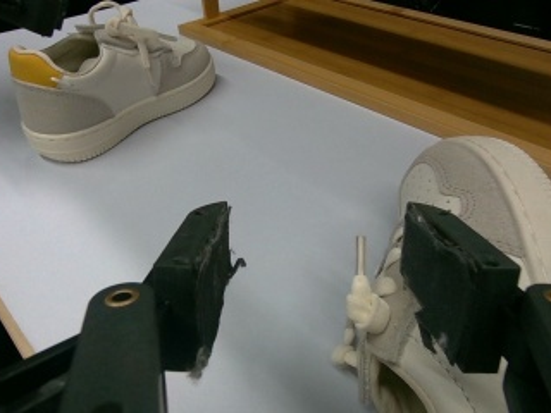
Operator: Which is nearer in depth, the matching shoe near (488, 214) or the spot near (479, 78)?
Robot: matching shoe
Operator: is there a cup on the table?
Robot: no, there isn't one
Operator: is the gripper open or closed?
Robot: open
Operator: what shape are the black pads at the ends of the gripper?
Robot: they're blocky and roughly rectangular.
